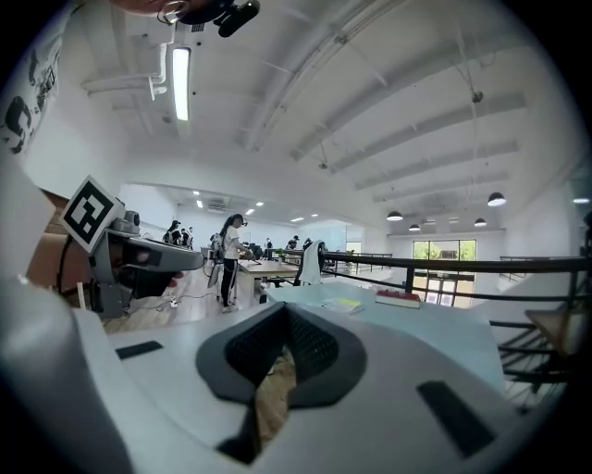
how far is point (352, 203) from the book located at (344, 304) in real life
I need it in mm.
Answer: about 5013 millimeters
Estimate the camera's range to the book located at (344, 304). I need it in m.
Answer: about 0.718 meters
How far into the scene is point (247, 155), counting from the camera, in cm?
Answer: about 318.8 centimeters
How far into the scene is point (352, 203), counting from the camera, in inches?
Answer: about 196.5 inches
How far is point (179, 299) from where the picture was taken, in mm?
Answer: about 2010 millimeters
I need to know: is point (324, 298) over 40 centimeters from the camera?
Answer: yes
